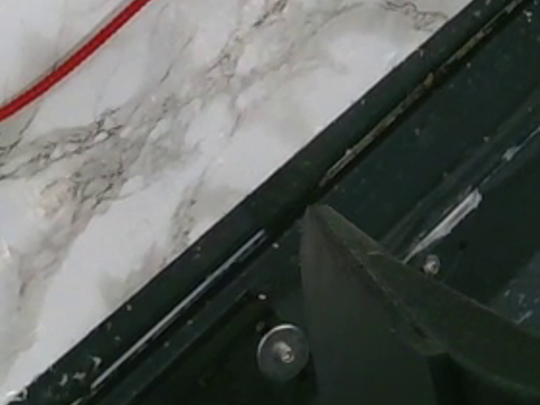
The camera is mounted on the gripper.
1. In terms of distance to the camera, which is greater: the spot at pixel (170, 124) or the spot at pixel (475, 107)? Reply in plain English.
My answer is the spot at pixel (475, 107).
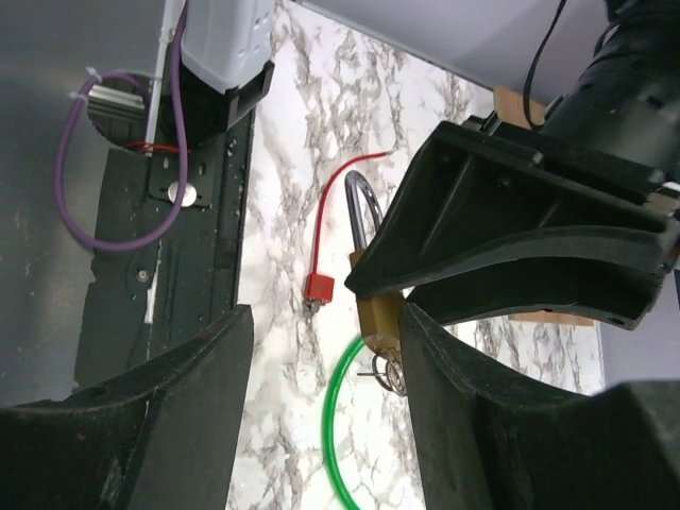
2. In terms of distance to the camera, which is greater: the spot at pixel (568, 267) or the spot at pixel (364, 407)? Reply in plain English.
My answer is the spot at pixel (364, 407).
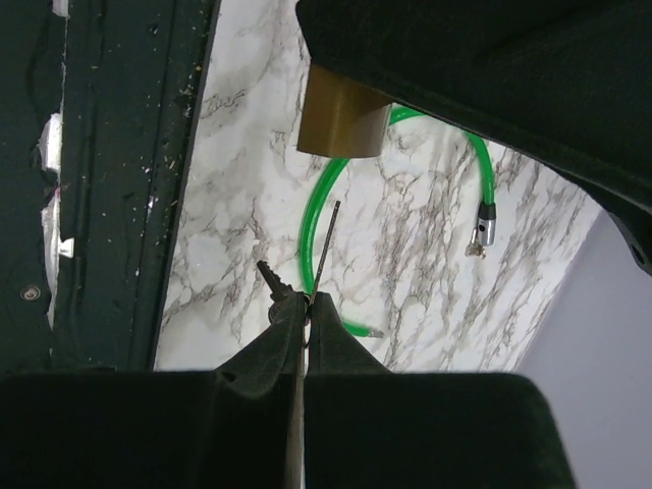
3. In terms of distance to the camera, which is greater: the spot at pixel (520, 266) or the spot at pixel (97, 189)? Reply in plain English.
My answer is the spot at pixel (520, 266).
